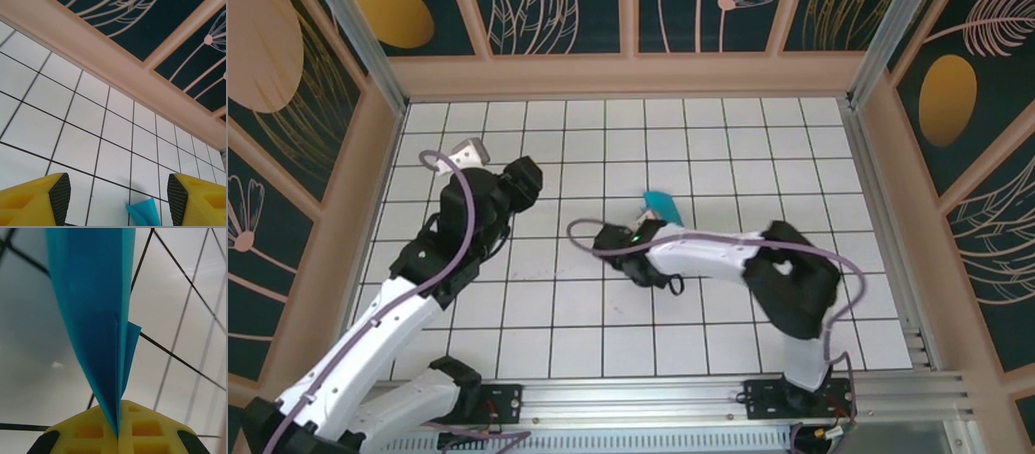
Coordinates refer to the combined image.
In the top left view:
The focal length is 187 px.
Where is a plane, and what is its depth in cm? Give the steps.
Position in the image: (145, 212)
Edge pixels: (131, 217), (156, 211)
Size in the image = sqrt((156 - 131)**2 + (217 - 211)**2) = 26 px
Actual size ~ 5.9 cm
Depth = focal length * actual size / size in the image = 187 * 5.9 / 26 = 42.4 cm
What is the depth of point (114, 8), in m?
0.464
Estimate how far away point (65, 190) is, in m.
0.086
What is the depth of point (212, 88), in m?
0.623
